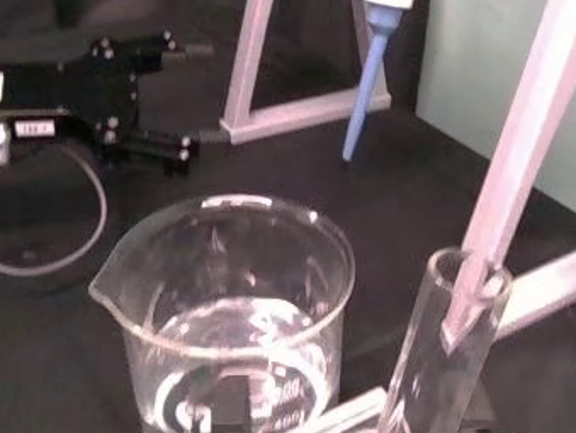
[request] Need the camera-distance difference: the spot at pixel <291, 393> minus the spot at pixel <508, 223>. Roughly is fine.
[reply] Estimated -9 centimeters.
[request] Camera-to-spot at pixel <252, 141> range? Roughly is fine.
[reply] That's 58 centimeters.
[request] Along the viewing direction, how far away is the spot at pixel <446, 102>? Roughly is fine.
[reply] Estimated at 102 centimeters.
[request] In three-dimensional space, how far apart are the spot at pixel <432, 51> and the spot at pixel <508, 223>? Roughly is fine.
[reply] They're about 72 centimeters apart.
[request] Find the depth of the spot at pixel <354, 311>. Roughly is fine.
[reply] 42 centimeters from the camera.
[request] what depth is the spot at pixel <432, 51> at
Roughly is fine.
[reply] 100 centimeters, roughly.
